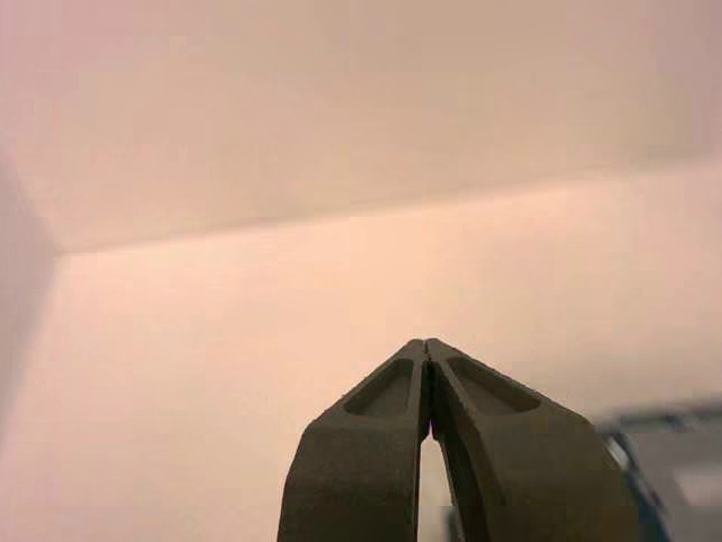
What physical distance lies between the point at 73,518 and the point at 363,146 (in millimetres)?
458

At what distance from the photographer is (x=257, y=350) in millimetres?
523

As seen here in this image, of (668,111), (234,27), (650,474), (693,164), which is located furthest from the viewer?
(693,164)

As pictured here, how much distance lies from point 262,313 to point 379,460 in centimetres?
49.4

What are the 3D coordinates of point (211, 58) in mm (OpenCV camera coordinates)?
(-147, -211, 494)

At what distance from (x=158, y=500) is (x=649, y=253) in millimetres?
580

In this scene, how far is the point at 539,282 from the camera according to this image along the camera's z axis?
554 millimetres

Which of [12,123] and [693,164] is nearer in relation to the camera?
[12,123]

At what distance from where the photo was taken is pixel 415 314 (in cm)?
53.8

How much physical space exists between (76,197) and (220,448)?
0.348 meters

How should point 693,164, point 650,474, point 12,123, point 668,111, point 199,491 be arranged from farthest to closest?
point 693,164, point 668,111, point 12,123, point 199,491, point 650,474

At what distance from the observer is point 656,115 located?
588mm

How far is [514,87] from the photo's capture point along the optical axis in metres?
0.544

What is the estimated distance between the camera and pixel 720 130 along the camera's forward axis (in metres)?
0.612

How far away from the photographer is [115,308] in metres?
0.576

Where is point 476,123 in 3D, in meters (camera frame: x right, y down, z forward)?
(0.138, -0.175, 0.572)

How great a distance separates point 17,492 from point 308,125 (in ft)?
1.459

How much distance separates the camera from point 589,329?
0.509 m

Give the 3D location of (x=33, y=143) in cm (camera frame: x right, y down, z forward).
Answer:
(-34.6, -13.5, 53.9)

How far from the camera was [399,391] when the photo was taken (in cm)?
10.1

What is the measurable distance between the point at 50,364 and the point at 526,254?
54.2 centimetres

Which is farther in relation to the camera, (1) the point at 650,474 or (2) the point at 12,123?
(2) the point at 12,123

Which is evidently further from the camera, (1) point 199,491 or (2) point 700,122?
(2) point 700,122
